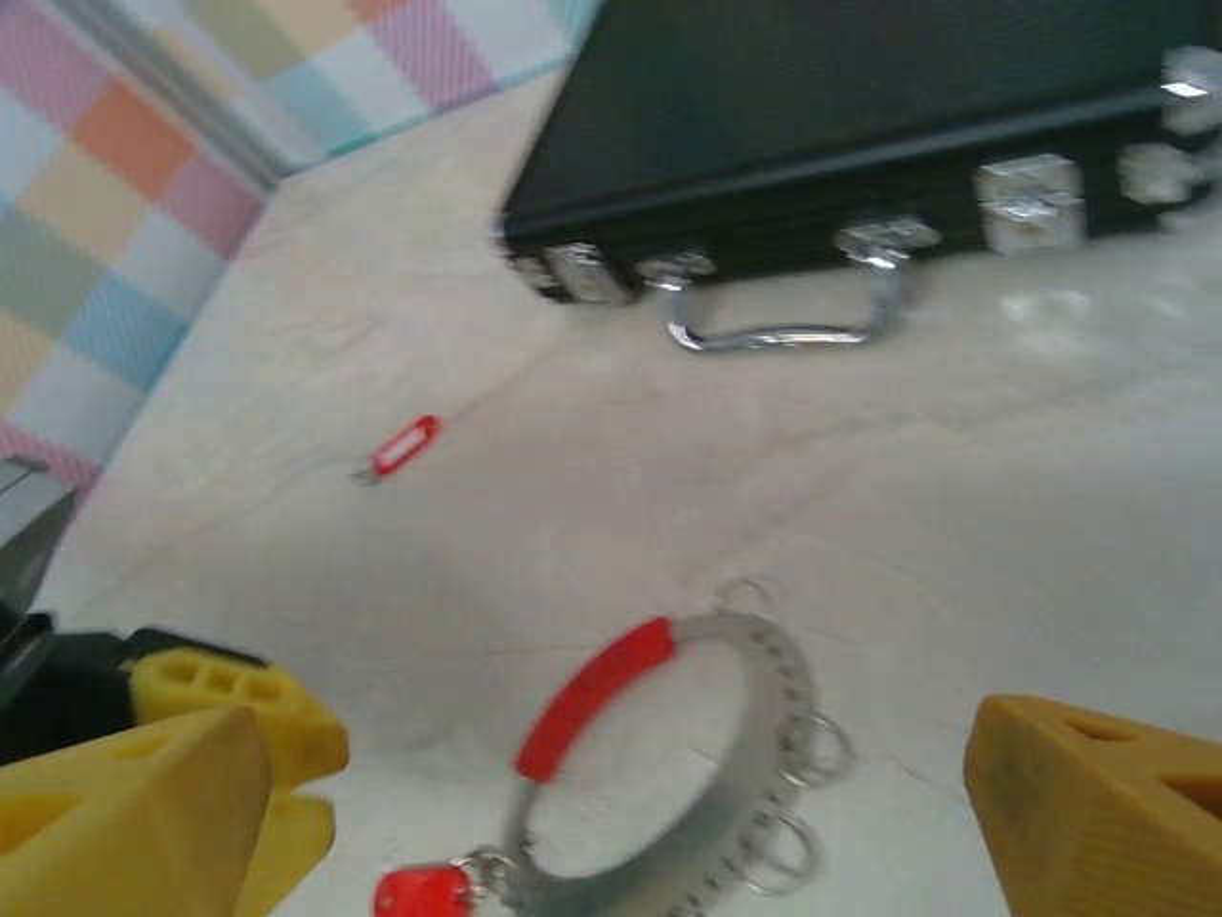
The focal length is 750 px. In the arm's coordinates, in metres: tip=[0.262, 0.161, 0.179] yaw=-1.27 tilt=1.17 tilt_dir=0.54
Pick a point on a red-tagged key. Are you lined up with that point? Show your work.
Red-tagged key: pixel (443, 879)
Spot straight below the gripper: (912, 897)
Gap right in the image ≈ -0.169 m
Gap up in the image ≈ 0.018 m
Image right, in the arm's axes = (cos(yaw), sin(yaw)) = (cos(-1.27), sin(-1.27)) = (0.296, -0.955)
Image up, in the arm's axes = (-sin(yaw), cos(yaw)) = (0.955, 0.296)
Move = gap right · image right + gap up · image up = -0.169 · (0.296, -0.955) + 0.018 · (0.955, 0.296) = (-0.033, 0.167) m
New position = tip + move = (0.262, 0.161) + (-0.033, 0.167) = (0.229, 0.328) m
Length of the move = √((-0.033)² + 0.167²) = 0.170 m
Lined up (within 0.02 m)? 0.170 ≥ 0.02, so no
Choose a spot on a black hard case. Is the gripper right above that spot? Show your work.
Black hard case: pixel (732, 128)
Spot straight below the gripper: (912, 897)
Gap right in the image ≈ 0.011 m (measured parallel to the ground, though from here the point appears left of the landing spot)
Gap up in the image ≈ 0.273 m
Image right, in the arm's axes = (cos(yaw), sin(yaw)) = (cos(-1.27), sin(-1.27)) = (0.296, -0.955)
Image up, in the arm's axes = (-sin(yaw), cos(yaw)) = (0.955, 0.296)
Move = gap right · image right + gap up · image up = 0.011 · (0.296, -0.955) + 0.273 · (0.955, 0.296) = (0.264, 0.070) m
New position = tip + move = (0.262, 0.161) + (0.264, 0.070) = (0.526, 0.231) m
Length of the move = √(0.264² + 0.070²) = 0.273 m
Lined up (within 0.02 m)? 0.273 ≥ 0.02, so no
